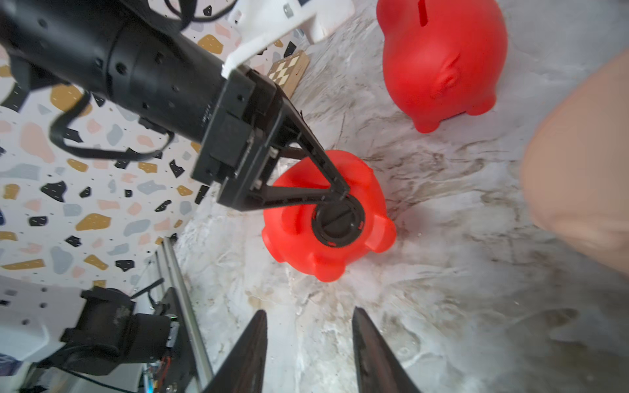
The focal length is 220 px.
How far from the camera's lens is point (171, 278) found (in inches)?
19.07

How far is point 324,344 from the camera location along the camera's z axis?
21.6 centimetres

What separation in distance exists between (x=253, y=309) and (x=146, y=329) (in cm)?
19.0

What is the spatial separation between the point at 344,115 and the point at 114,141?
0.531m

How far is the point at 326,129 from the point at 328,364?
0.296 metres

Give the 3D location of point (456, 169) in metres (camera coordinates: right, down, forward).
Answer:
(0.141, -0.023, 0.211)

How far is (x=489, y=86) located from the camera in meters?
0.191

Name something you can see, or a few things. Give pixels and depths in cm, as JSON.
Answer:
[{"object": "bright red piggy bank", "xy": [299, 218], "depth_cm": 17.1}]

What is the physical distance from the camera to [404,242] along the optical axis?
0.691 ft

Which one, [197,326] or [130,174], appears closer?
[197,326]

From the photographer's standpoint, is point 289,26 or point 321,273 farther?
point 321,273

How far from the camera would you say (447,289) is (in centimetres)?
17.5

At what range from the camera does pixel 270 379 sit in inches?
9.30

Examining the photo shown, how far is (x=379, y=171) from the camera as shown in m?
0.265

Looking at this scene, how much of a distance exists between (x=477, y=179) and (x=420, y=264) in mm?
87

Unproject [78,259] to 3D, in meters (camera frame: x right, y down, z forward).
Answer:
(-0.553, 0.143, 0.526)

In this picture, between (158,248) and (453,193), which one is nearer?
(453,193)

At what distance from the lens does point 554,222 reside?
0.357 feet
